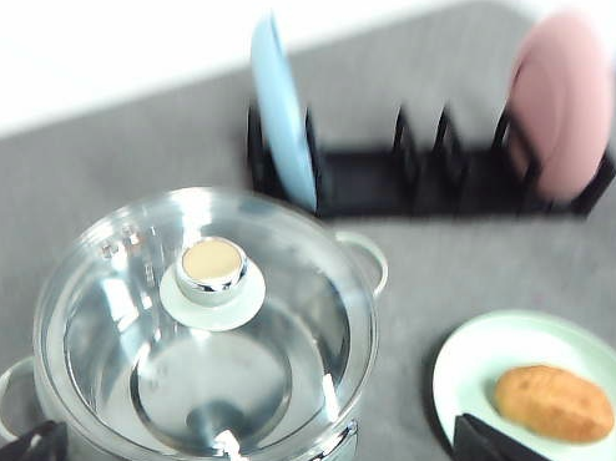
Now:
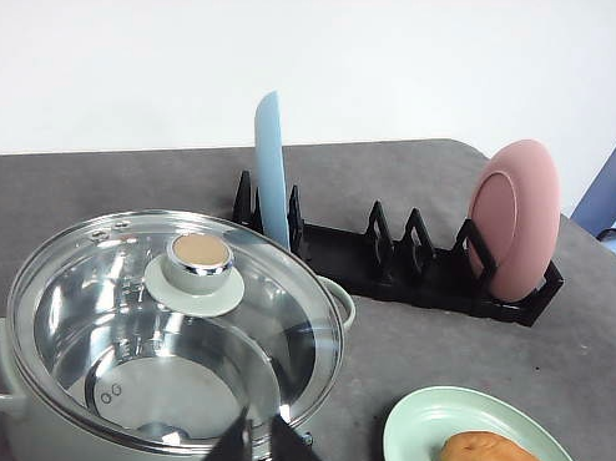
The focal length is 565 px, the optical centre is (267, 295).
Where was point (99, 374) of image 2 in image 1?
[140, 369]
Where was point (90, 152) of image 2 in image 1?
[88, 110]
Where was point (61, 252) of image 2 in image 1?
[74, 273]
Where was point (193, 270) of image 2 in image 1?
[208, 288]
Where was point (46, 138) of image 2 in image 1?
[40, 107]
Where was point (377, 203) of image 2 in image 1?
[402, 109]
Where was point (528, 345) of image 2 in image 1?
[583, 241]
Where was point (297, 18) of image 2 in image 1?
out of view
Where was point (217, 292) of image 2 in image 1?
[237, 298]
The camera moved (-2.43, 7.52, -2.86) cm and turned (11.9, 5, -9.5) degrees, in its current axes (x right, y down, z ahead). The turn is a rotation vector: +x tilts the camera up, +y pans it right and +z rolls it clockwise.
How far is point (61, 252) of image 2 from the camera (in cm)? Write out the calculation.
In image 1: (74, 273)
Lens distortion: small
Corrected for the turn = (74, 273) rotated by (-11.9, -5, 9.5) degrees = (12, 355)
Shift in y = 355 - 252 = 103 px
Pixels from centre = 355 - 295 = 60 px
Depth = (focal length · move down - pixels from centre · move ahead) / shift = (565 · 7.52 - 60 · (-2.86)) / 103 = (4248.8 - (-171.6)) / 103 = 4420.4 / 103 = 42.9 cm
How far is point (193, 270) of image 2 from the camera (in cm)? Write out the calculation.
In image 1: (208, 288)
Lens distortion: small
Corrected for the turn = (208, 288) rotated by (-11.9, -5, 9.5) degrees = (148, 393)
Shift in y = 393 - 270 = 123 px
Pixels from centre = 393 - 295 = 98 px
Depth = (focal length · move down - pixels from centre · move ahead) / shift = (565 · 7.52 - 98 · (-2.86)) / 123 = (4248.8 - (-280.28)) / 123 = 4529.08 / 123 = 36.8 cm
